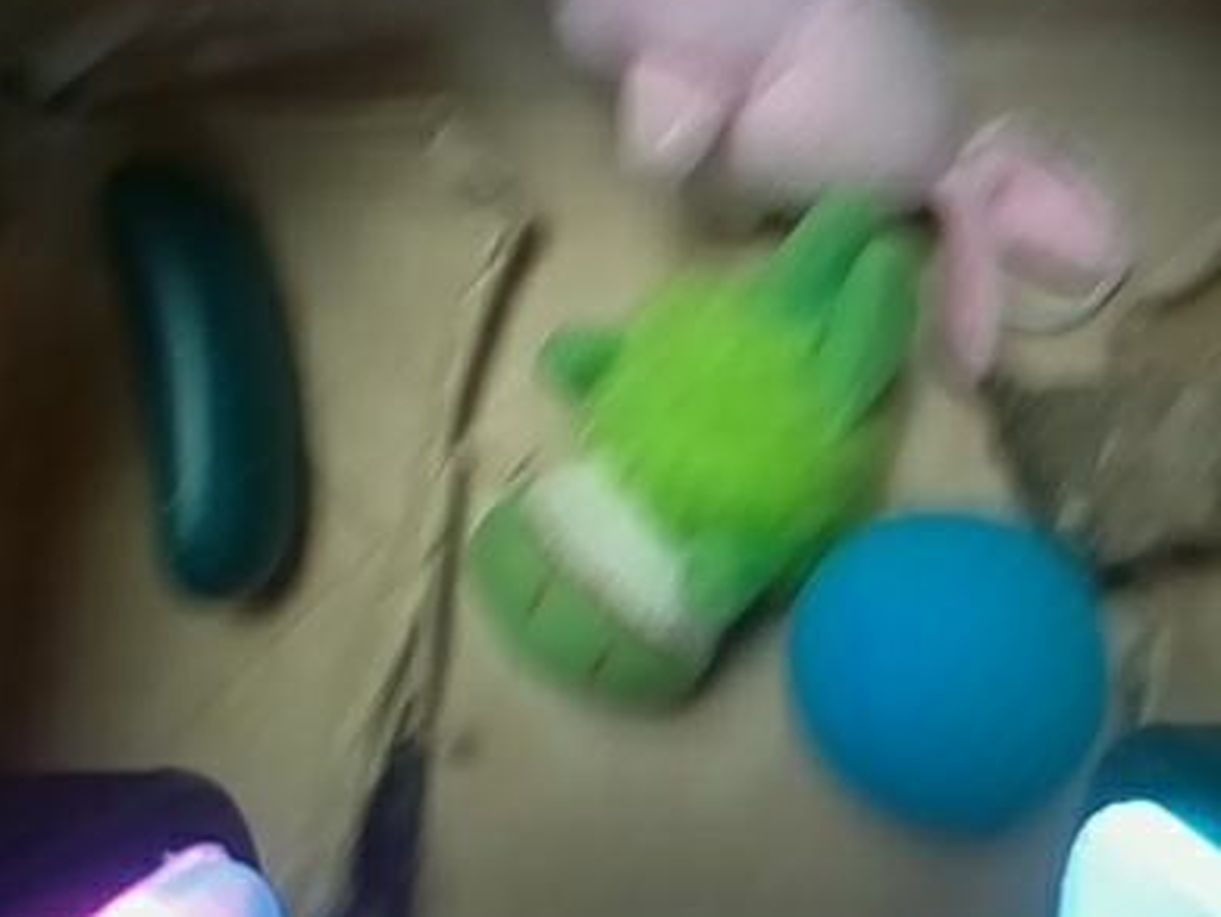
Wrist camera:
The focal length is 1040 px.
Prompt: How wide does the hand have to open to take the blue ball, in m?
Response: Close to 0.039 metres.

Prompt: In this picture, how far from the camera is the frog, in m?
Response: Approximately 0.135 metres.

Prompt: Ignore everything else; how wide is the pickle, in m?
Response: Around 0.025 metres, I'd say.

